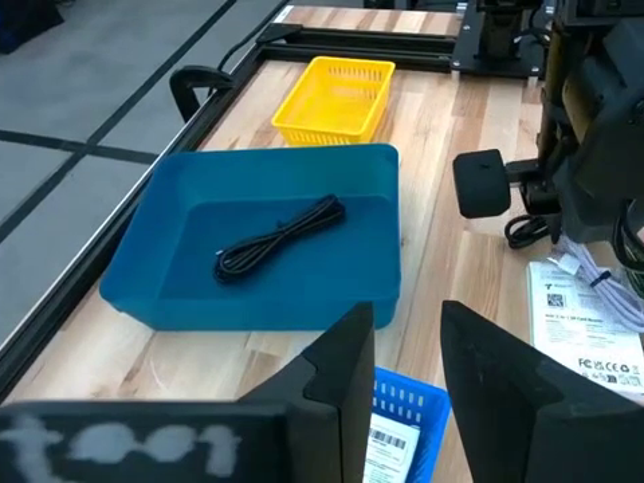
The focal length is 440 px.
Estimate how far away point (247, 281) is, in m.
0.44
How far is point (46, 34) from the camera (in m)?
2.92
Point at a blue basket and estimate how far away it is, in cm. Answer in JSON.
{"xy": [222, 195], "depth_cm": 50.0}
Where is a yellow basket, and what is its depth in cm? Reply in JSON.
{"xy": [329, 114], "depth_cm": 60.5}
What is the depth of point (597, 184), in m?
0.24
